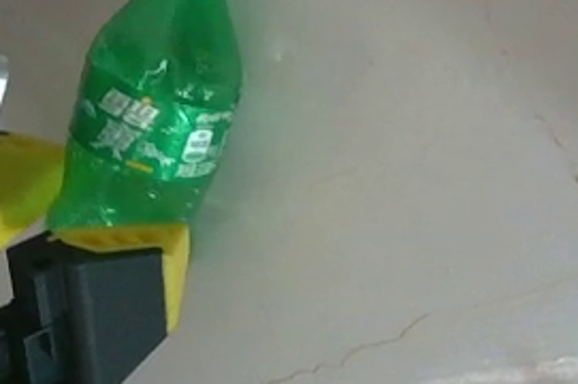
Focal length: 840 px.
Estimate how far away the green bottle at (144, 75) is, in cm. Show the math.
True size ≈ 5.9 cm
Edges: (86, 61), (239, 100)
Size in the image = √((239 − 86)² + (100 − 61)²) = 158 px
Distance from the camera = focal length × true size ÷ size in the image = 840 × 5.9 ÷ 158 = 31.4 cm
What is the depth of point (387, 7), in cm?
30.7
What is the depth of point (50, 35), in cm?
40.2
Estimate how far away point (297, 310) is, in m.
0.345
